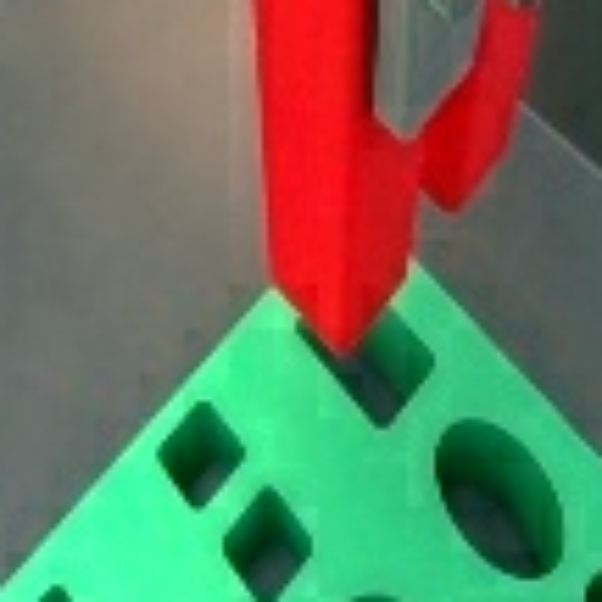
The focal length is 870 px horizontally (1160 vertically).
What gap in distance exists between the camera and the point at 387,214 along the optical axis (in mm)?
172

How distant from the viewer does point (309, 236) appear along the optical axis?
173 mm

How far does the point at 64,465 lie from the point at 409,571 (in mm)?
166

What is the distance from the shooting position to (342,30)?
13.0cm

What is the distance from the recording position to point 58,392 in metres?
0.42

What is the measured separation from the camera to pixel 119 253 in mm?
444

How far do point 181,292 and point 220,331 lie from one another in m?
0.03

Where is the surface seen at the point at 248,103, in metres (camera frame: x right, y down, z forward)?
(-0.029, -0.083, 0.478)

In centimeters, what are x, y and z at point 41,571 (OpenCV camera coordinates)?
(-9.8, 7.6, 33.6)

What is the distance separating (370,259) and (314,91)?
0.04m

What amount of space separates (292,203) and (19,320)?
11.61 inches

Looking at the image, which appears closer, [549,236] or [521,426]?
[521,426]

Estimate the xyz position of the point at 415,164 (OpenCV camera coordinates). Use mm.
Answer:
(22, -20, 170)

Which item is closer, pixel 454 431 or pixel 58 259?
pixel 454 431

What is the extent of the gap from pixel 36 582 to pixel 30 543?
59 millimetres

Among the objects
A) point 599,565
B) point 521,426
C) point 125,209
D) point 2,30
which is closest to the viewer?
point 599,565

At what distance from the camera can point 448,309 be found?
1.215ft

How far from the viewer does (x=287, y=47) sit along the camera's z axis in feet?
0.47

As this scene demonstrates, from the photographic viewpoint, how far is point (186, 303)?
43.2 centimetres

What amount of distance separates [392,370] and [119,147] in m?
0.18

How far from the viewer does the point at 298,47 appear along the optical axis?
0.461 ft

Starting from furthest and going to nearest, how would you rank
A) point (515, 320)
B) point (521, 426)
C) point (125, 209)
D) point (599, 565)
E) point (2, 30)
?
point (2, 30), point (125, 209), point (515, 320), point (521, 426), point (599, 565)

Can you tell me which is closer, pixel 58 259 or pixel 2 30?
pixel 58 259
